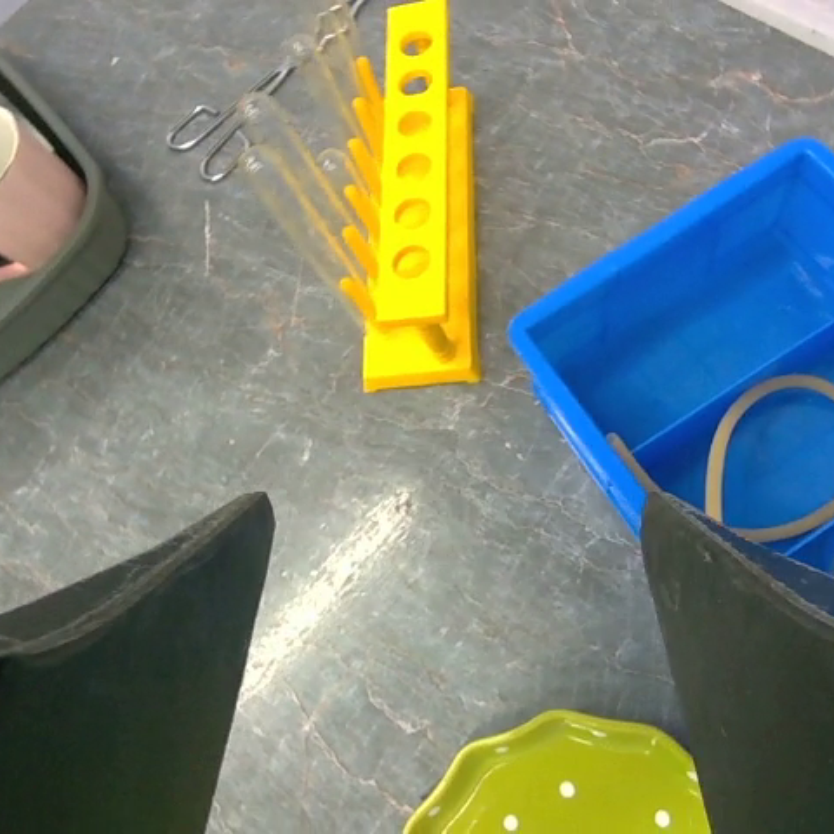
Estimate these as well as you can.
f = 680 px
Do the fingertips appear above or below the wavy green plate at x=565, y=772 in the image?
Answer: above
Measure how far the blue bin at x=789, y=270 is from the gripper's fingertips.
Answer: 36.2 centimetres
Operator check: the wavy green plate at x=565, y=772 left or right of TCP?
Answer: right
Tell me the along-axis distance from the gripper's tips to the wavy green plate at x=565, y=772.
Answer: 0.8 centimetres
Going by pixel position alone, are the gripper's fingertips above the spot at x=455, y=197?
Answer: no
